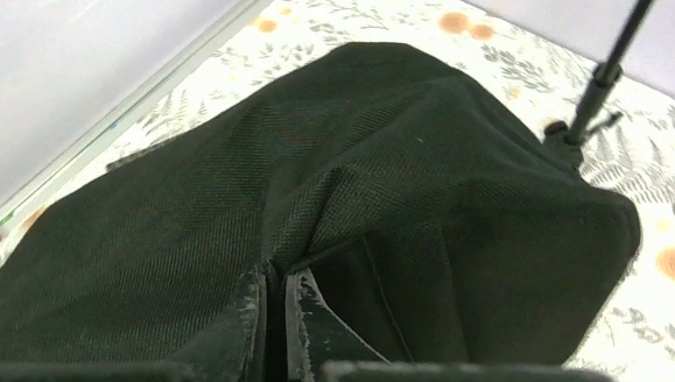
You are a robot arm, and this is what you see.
Determine whether the point at [552, 276] is located at a distance greater than 30 cm from the camera.
Answer:
No.
Which sits in front relative to the camera, the point at [651, 214] or the point at [42, 281]?
Answer:
point at [42, 281]
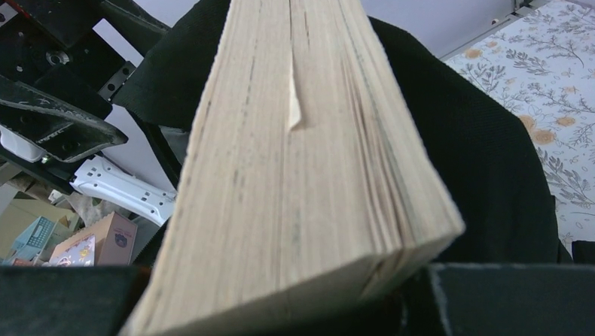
Determine whether the point at [504, 62] is located at a distance greater than 100 cm from the camera.
Answer:
No.
Which sits in front relative to the camera, the point at [194, 58] or the point at [511, 86]?
Answer:
point at [194, 58]
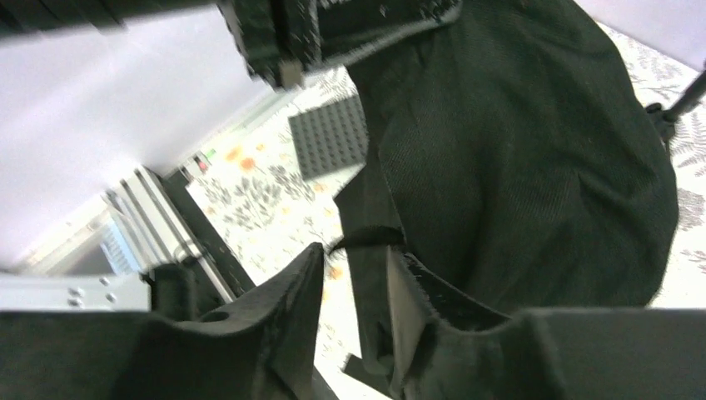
Determine whether the point at [160, 91] is located at a distance greater than 91 cm from the camera.
Answer:
No.
Which sits in front relative to the camera, the point at [358, 124] or the point at [444, 166]?
Answer:
point at [444, 166]
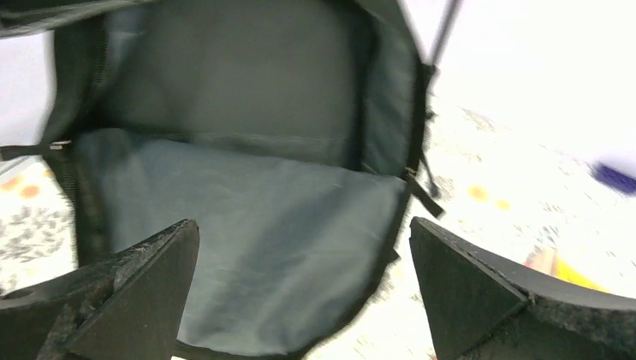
Determine whether the point at [256, 121] is located at a distance greater than 20 cm from the camera.
Answer:
Yes.
Which sits in front relative to the camera, the point at [59, 1] or the point at [353, 304]?
Answer:
point at [59, 1]
